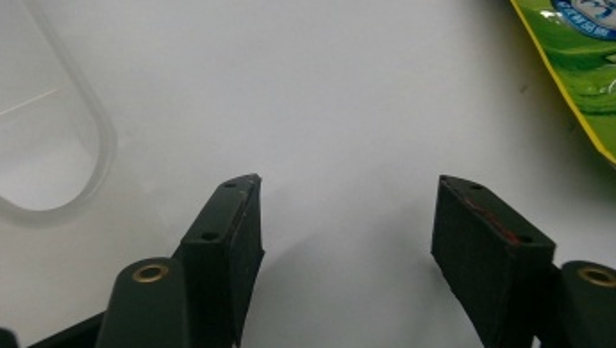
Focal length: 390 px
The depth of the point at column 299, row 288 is 10.9cm.
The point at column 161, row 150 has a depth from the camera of 14.3cm.
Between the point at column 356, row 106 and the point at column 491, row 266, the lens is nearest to the point at column 491, row 266.
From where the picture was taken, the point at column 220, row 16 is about 18.8cm away.
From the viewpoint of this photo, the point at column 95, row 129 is 15.2cm away.
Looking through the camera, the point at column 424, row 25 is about 17.2cm away.
